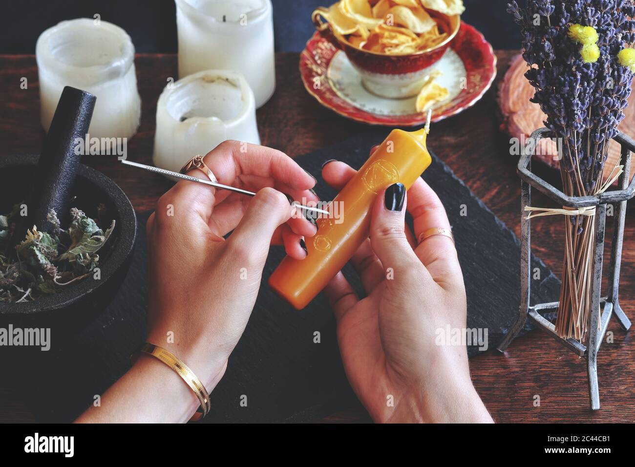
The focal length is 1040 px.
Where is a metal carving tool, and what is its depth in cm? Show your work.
Position in the image: (213, 183)
Opposite edges: (123, 162), (329, 213)
Size in pixels = √((329 − 123)² + (213 − 162)²) = 212 px
Physical size ≈ 12.3 cm
Distance from the camera = focal length × physical size / size in pixels = 1040 × 12.3 / 212 = 60.3 cm
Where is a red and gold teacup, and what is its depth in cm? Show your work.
Position in the image: (390, 65)
Opposite edges: (317, 31), (434, 63)
Size in pixels = √((434 − 317)² + (63 − 31)²) = 121 px
Physical size ≈ 9.0 cm
Distance from the camera = focal length × physical size / size in pixels = 1040 × 9.0 / 121 = 77.4 cm
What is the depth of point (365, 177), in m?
0.62
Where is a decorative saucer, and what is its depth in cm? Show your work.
Position in the image: (399, 112)
Opposite edges: (305, 86), (494, 76)
Size in pixels = √((494 − 305)² + (86 − 76)²) = 189 px
Physical size ≈ 14.5 cm
Distance from the camera = focal length × physical size / size in pixels = 1040 × 14.5 / 189 = 79.8 cm
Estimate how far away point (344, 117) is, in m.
0.79
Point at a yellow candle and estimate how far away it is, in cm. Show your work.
Position in the image: (353, 219)
Opposite edges: (285, 298), (423, 128)
Size in pixels = √((423 − 285)² + (298 − 128)²) = 219 px
Physical size ≈ 13.1 cm
Distance from the camera = focal length × physical size / size in pixels = 1040 × 13.1 / 219 = 62.2 cm
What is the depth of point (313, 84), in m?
0.80
